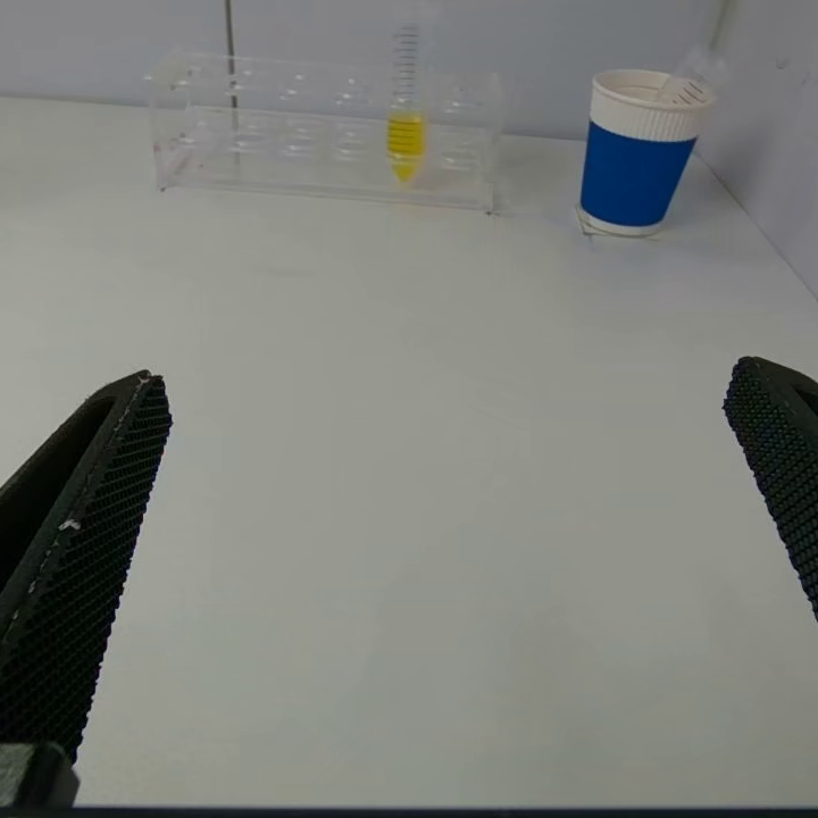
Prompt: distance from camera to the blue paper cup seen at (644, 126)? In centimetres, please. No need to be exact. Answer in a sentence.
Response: Along the camera's viewing axis, the blue paper cup seen at (644, 126) is 45cm out.

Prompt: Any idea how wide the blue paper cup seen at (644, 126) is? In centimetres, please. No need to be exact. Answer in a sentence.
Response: The blue paper cup seen at (644, 126) is roughly 6cm across.

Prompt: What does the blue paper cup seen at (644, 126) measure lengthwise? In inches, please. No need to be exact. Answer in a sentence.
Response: The maximum extent of the blue paper cup seen at (644, 126) is roughly 4in.

